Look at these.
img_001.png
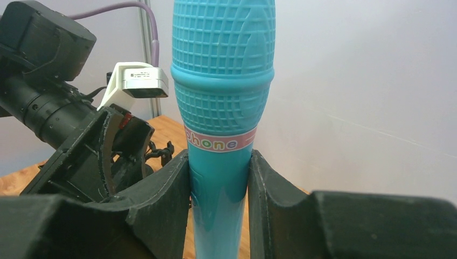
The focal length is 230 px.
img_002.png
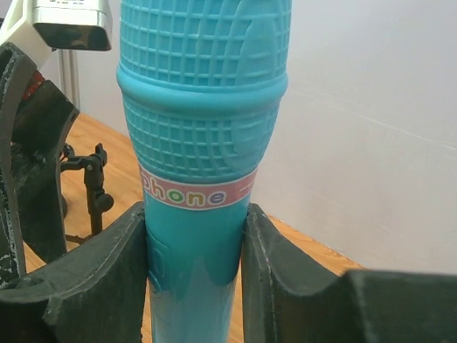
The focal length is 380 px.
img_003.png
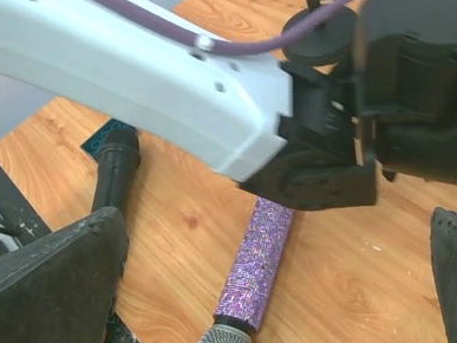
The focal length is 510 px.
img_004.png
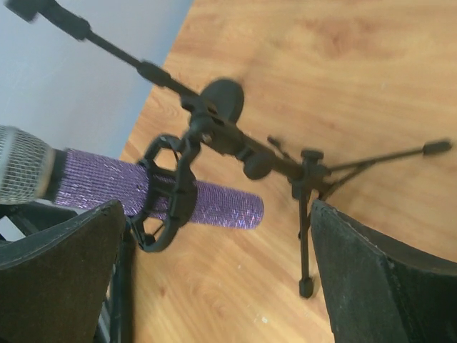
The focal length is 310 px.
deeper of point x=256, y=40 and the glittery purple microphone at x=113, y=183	Point x=256, y=40
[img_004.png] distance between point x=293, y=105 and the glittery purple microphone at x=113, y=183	27.1 centimeters
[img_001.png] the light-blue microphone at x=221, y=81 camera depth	8.4 centimeters
